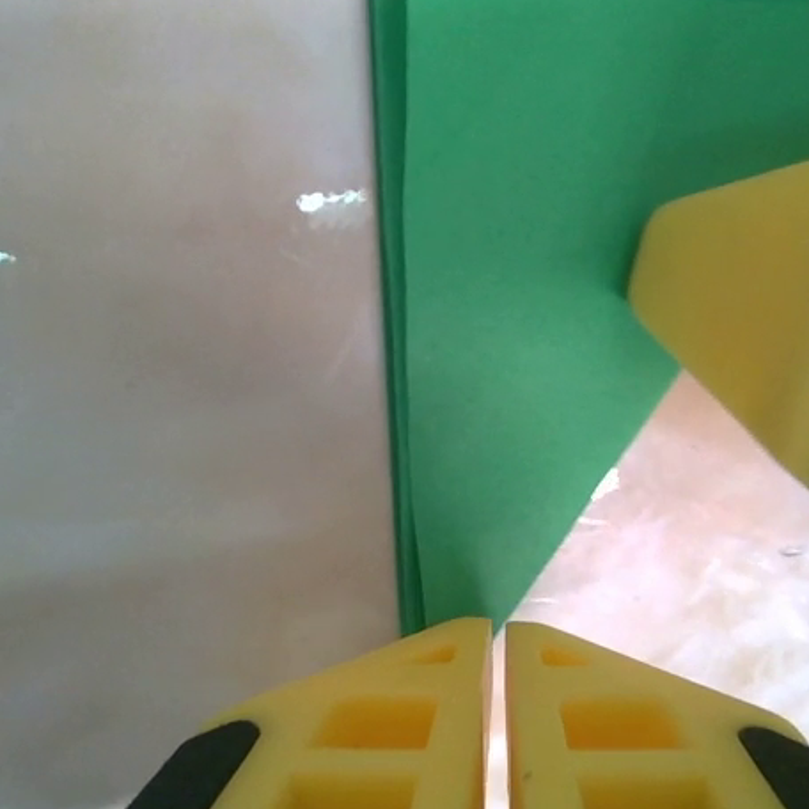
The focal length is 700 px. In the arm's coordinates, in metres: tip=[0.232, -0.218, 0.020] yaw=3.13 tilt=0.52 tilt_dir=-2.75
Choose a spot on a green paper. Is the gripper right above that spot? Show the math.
Green paper: at (561, 100)
Spot straight below the gripper: (471, 618)
Error right in the picture: about 0.012 m
Error up in the picture: about 0.071 m
Picture right, in the arm's axes = (cos(yaw), sin(yaw)) = (cos(3.13), sin(3.13)) = (-1.000, 0.012)
Picture up, in the arm's axes = (-sin(yaw), cos(yaw)) = (-0.012, -1.000)
Move = error right * picture right + error up * picture up = 0.012 * (-1.000, 0.012) + 0.071 * (-0.012, -1.000) = (-0.013, -0.071) m
Target = tip + move = (0.232, -0.218) + (-0.013, -0.071) = (0.219, -0.289) m
Distance to move = sqrt((-0.013)^2 + (-0.071)^2) = 0.072 m
Lined up (within 0.02 m)? 0.072 >= 0.02, so no
